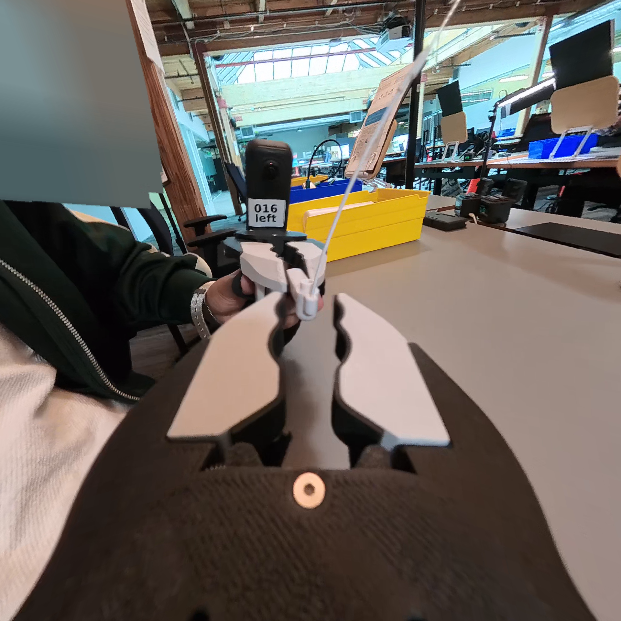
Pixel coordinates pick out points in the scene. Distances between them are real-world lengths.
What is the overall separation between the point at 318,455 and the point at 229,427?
0.528ft

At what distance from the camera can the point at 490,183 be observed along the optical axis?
0.680 m

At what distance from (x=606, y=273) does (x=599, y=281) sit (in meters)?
0.033

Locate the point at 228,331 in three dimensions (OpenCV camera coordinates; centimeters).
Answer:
(-3.1, 0.8, 9.9)

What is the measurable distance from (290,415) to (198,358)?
171 mm

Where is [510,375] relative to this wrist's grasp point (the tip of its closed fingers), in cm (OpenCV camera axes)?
(18.5, 6.8, 9.5)

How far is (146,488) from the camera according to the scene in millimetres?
54

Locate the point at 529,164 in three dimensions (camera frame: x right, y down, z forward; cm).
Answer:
(139.8, -93.3, 166.4)

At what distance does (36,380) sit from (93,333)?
0.077 metres

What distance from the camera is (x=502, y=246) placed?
511 mm

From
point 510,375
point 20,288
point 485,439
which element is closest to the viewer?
point 485,439

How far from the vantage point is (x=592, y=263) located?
405 mm

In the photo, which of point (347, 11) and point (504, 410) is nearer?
point (504, 410)

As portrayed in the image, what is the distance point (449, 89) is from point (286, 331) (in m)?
2.968

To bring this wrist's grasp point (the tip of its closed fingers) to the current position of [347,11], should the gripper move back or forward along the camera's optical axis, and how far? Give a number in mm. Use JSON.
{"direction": "forward", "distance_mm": 4578}

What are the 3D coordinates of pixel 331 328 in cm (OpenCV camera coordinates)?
(2.7, 2.4, 34.6)

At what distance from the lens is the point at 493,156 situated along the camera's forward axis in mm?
2324

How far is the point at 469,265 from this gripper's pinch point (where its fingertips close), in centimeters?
42.5

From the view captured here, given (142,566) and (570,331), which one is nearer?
(142,566)

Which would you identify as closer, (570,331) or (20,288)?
(20,288)

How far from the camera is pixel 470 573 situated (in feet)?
0.135

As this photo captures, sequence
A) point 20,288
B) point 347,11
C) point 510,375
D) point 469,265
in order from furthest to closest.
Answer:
point 347,11 > point 469,265 > point 510,375 > point 20,288

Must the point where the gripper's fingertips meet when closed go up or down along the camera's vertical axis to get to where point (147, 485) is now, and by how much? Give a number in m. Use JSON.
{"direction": "down", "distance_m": 0.043}

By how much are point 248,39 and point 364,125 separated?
17.691 ft

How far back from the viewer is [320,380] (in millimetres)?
269

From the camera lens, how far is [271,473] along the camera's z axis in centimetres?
5.3

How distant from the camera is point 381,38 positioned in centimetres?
488.0
